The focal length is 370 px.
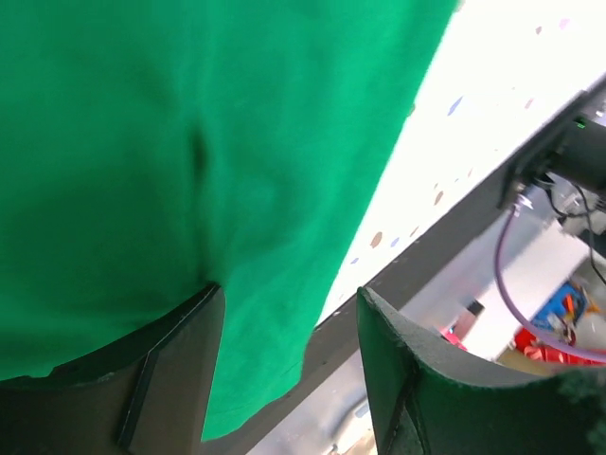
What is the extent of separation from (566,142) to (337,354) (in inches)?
12.70

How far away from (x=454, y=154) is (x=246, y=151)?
179mm

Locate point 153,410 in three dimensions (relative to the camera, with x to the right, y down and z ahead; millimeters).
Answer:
(-34, 39, 80)

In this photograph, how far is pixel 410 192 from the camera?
24.1 cm

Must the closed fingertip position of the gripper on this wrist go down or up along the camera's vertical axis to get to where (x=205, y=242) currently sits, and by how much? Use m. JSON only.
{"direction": "up", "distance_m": 0.020}

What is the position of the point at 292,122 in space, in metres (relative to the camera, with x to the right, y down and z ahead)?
(-0.006, -0.038, 0.130)

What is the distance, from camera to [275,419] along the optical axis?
0.33 metres

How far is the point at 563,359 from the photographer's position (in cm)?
218.7

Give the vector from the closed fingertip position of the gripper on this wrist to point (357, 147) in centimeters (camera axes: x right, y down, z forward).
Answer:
(3.0, -6.1, 1.6)

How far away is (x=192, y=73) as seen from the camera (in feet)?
0.32

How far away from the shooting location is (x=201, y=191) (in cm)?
12.1

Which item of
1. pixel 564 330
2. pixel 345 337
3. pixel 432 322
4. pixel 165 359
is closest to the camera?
pixel 165 359

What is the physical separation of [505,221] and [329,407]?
32.7cm

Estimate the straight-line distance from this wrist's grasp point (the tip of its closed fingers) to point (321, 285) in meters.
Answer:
0.07

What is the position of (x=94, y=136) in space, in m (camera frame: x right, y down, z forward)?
(-0.054, -0.024, 0.092)

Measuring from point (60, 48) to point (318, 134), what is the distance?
3.33 inches

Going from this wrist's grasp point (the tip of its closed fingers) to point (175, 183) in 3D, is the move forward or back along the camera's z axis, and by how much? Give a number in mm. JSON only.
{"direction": "back", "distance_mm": 35}

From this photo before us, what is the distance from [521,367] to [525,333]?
21.9cm

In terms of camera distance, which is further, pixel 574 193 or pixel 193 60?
pixel 574 193

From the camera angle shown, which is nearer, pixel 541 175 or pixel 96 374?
pixel 96 374

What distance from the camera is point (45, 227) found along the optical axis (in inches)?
3.83

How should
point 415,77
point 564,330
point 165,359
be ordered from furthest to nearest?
point 564,330 → point 415,77 → point 165,359

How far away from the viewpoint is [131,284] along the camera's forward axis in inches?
4.88

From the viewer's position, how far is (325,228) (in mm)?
185

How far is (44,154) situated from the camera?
0.287 ft

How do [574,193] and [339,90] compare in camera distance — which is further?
[574,193]

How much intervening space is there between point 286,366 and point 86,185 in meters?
0.19
